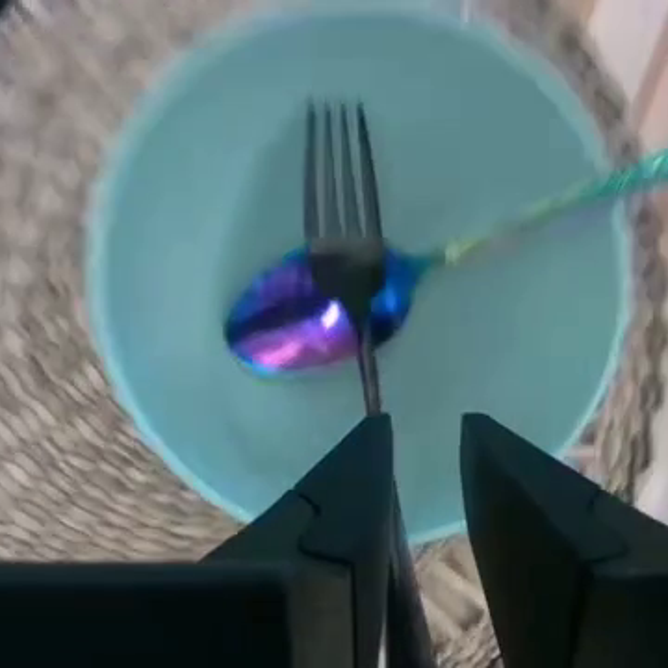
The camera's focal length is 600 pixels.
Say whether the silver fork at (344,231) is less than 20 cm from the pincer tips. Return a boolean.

True

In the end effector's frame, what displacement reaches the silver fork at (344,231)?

2.1 cm left, 2.1 cm up and 10.5 cm forward

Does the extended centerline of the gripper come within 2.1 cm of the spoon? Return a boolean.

False

